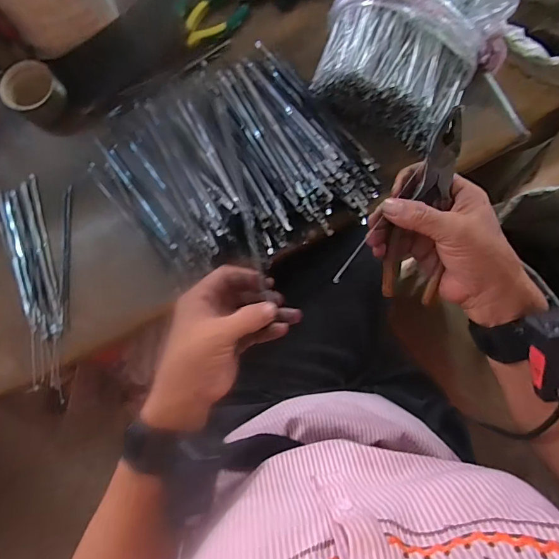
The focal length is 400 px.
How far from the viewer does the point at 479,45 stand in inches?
17.64

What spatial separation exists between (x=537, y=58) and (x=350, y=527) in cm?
82.1

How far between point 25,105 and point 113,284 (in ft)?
0.802

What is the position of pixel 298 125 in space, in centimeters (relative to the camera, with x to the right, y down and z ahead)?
(2.1, -17.7, 45.4)

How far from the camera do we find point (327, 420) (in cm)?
38.8

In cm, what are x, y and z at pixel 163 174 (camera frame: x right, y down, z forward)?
(-13.7, -12.4, 46.5)

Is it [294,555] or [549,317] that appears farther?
[549,317]

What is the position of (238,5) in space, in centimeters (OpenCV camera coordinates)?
(-5.6, -36.9, 52.6)

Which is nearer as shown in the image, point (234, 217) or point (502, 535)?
point (502, 535)

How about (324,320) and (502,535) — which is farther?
(324,320)

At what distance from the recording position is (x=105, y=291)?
491 mm

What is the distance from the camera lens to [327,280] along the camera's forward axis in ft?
1.568

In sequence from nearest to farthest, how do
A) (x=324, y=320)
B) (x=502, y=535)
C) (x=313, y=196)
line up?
(x=502, y=535), (x=313, y=196), (x=324, y=320)

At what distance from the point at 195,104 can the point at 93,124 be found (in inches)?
5.72

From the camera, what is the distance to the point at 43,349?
46.4cm

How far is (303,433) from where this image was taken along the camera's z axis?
0.379 metres

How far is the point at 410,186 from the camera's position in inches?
12.66

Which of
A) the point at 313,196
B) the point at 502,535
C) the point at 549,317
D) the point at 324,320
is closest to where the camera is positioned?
the point at 502,535

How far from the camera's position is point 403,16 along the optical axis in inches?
17.04

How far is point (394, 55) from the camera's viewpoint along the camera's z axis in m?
0.430

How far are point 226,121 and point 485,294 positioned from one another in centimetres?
32.8

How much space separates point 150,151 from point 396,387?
0.414 m

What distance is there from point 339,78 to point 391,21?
0.280 ft
